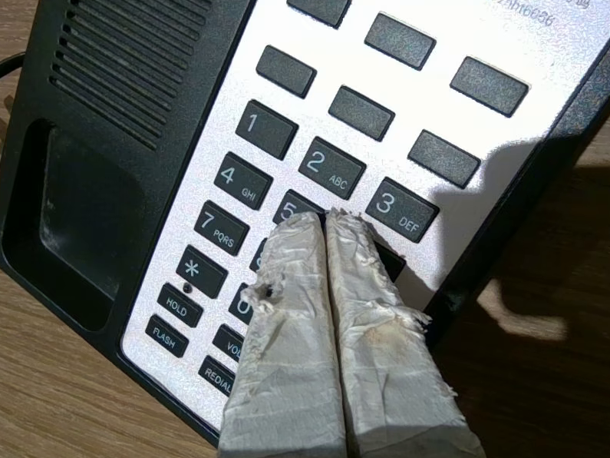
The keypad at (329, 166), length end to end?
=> 1.4 centimeters
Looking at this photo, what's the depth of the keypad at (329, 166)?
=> 12.0 centimeters
